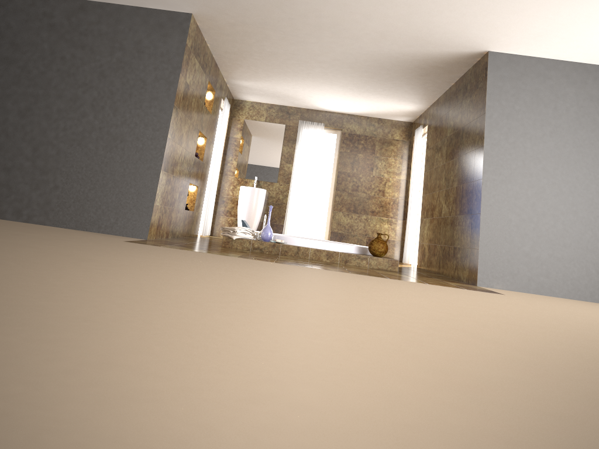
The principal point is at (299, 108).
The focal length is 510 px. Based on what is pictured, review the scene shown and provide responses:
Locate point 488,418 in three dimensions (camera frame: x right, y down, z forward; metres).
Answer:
(0.36, 0.59, 0.97)

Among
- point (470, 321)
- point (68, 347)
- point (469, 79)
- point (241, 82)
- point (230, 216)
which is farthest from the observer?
point (230, 216)

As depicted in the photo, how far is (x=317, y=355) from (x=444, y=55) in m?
5.09

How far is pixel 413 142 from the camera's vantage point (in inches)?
356

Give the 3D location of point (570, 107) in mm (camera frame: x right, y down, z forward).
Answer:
(2928, -5, 5459)

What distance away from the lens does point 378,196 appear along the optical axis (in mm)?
9008

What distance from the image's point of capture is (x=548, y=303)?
4.11 m

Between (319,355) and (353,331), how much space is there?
44 centimetres

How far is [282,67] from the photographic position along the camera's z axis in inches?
283

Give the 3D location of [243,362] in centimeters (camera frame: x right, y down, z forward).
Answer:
(-12, 56, 112)

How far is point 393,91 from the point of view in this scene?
7.59 m

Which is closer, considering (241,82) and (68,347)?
(68,347)

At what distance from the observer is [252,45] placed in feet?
21.2

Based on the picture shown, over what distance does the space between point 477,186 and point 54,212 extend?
4.43 meters

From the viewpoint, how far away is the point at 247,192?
8595 mm

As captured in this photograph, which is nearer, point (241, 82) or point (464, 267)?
point (464, 267)

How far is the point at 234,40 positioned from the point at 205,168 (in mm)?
2229

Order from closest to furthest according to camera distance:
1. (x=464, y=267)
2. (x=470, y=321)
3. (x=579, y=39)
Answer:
(x=470, y=321) → (x=579, y=39) → (x=464, y=267)

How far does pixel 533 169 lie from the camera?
17.4 ft

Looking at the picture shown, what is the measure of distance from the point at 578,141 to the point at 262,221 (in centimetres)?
531

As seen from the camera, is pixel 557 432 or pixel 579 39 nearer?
pixel 557 432

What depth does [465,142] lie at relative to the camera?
599 centimetres

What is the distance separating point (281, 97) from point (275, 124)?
0.65 m
